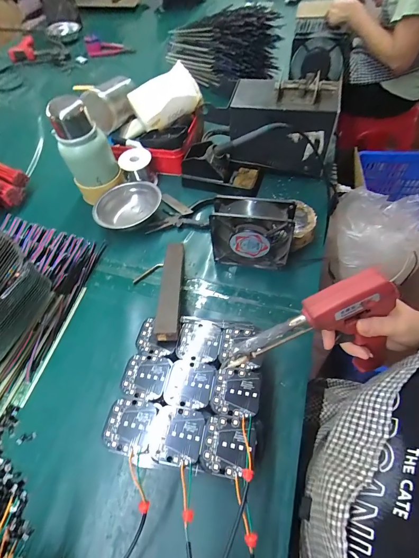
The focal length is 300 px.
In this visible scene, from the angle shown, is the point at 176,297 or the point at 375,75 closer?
the point at 176,297

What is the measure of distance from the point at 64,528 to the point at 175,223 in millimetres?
458

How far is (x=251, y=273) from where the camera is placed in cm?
50.6

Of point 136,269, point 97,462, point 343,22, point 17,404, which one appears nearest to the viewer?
point 97,462

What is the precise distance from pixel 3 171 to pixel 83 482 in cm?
58.4

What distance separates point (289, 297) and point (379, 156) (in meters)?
1.052

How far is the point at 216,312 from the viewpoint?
0.465 metres

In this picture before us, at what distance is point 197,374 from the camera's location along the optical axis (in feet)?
1.149

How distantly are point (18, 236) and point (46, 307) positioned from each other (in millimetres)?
139

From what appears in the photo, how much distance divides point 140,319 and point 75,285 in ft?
0.424

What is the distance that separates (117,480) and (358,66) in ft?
4.526

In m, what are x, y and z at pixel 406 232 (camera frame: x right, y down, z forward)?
(0.446, -0.106, 0.670)

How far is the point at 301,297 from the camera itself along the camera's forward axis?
47.7 cm

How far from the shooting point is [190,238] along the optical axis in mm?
545

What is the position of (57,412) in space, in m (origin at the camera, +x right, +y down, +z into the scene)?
(-0.210, 0.184, 0.408)

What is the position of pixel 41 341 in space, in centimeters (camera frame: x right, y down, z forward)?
(-24.8, 9.2, 43.6)

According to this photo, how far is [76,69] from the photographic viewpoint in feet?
3.061

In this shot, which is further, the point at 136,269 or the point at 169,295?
the point at 136,269

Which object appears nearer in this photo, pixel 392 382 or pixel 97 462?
pixel 392 382

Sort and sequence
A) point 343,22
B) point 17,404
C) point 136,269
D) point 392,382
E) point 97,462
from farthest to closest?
point 343,22 > point 136,269 > point 17,404 > point 97,462 > point 392,382

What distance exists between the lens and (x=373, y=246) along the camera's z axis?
25.65 inches

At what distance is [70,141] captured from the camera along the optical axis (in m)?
0.504

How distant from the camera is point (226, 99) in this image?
0.614 metres
